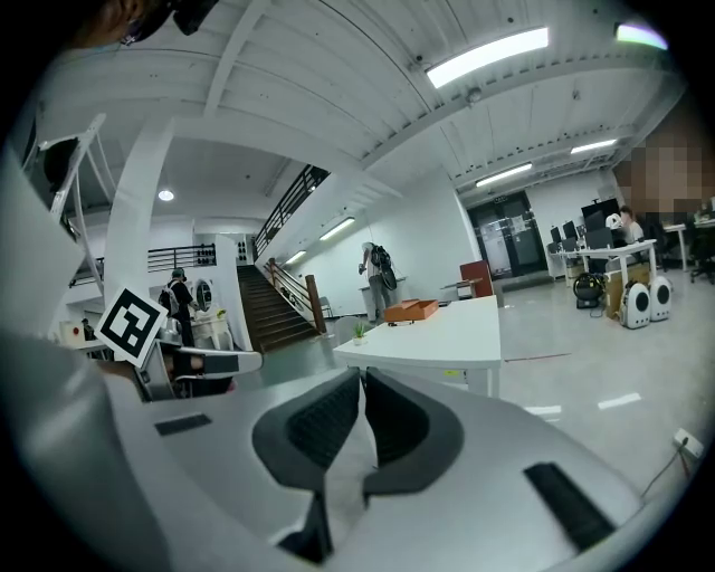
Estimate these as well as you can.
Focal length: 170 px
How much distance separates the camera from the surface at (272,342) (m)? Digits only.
3.158

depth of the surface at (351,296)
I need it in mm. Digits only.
4750

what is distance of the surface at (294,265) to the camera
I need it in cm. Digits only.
651.9

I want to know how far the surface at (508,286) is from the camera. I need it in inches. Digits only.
161.2

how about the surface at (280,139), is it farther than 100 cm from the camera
yes

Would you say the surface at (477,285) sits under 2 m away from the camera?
no

